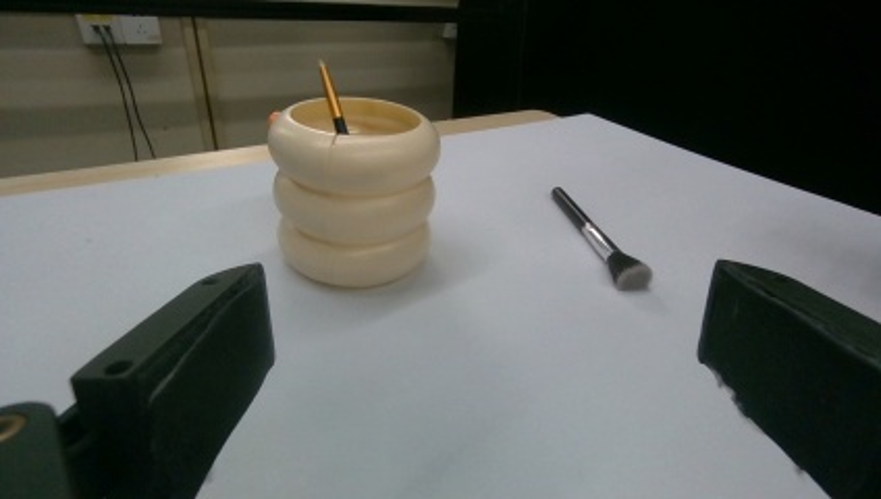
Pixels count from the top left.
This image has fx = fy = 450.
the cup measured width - 4 inches.
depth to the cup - 10 inches.
